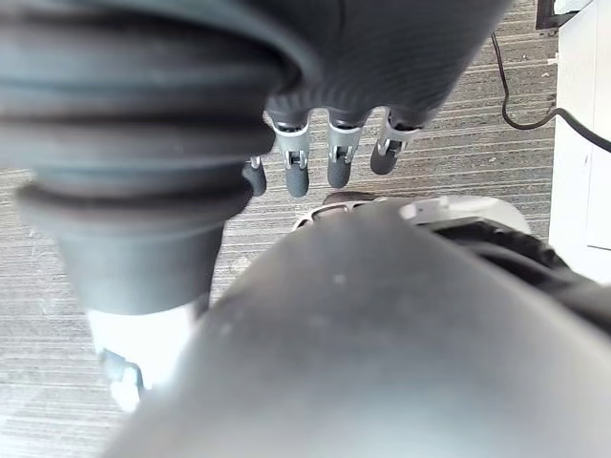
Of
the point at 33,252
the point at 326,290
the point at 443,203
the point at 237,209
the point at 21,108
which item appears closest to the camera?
the point at 21,108

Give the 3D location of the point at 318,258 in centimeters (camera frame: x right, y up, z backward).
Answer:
(0.7, -0.6, -10.1)

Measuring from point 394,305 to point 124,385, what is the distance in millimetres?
75

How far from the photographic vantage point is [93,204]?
5.0cm

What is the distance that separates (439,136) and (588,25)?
1.048 ft

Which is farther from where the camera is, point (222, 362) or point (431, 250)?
point (431, 250)

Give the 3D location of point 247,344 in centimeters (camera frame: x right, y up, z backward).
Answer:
(-1.1, -2.3, -6.4)

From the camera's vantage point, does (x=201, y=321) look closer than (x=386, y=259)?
Yes

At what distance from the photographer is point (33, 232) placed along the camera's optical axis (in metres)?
0.772

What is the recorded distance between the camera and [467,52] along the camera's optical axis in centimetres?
6.5

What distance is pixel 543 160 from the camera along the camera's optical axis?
57.6 cm

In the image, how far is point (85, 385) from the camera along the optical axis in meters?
0.819

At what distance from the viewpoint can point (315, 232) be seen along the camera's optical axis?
122 millimetres

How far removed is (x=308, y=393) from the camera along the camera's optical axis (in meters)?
0.053

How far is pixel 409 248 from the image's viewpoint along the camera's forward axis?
100mm

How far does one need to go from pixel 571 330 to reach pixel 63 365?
110.9cm

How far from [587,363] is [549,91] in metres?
0.767

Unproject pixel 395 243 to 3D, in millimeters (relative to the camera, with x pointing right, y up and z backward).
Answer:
(35, -1, -103)

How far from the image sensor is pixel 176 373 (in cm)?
6.3

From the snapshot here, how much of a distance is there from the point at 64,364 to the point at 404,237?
1066 millimetres

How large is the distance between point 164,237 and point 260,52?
0.039 m

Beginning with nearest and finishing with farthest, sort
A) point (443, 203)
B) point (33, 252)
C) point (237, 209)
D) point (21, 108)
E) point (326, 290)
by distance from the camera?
point (21, 108)
point (237, 209)
point (326, 290)
point (443, 203)
point (33, 252)

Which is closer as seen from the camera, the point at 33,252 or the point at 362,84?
the point at 362,84
